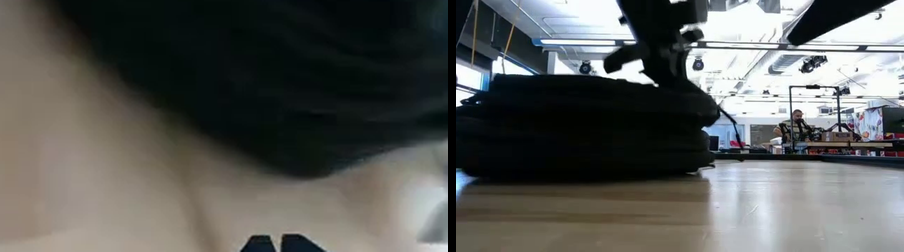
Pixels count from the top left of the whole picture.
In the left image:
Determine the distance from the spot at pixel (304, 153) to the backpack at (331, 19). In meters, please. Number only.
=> 0.073
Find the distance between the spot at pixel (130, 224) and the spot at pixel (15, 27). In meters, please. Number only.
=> 0.119
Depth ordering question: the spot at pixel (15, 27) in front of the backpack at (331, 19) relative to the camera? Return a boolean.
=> false
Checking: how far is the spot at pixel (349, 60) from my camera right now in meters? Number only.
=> 0.219
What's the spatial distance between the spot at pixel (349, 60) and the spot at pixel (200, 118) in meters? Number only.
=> 0.083
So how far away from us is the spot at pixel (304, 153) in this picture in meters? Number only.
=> 0.263
